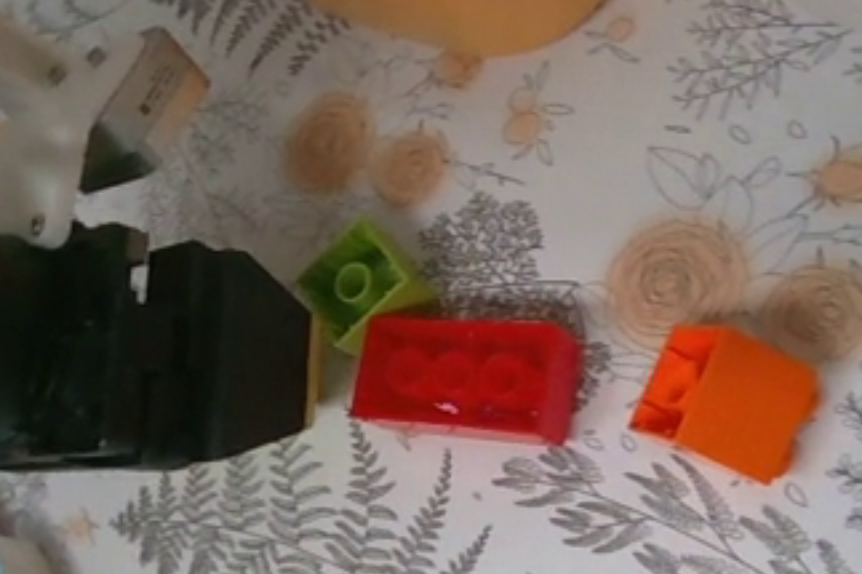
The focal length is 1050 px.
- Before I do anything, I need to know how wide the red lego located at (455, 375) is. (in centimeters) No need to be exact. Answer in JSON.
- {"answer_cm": 3}
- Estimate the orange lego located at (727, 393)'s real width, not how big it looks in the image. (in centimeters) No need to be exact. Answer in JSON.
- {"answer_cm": 4}
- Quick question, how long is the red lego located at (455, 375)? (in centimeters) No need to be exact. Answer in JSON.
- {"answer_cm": 7}
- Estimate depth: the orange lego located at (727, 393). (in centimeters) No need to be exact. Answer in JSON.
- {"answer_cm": 25}
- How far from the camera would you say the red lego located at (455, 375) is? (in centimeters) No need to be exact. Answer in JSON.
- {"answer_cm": 30}
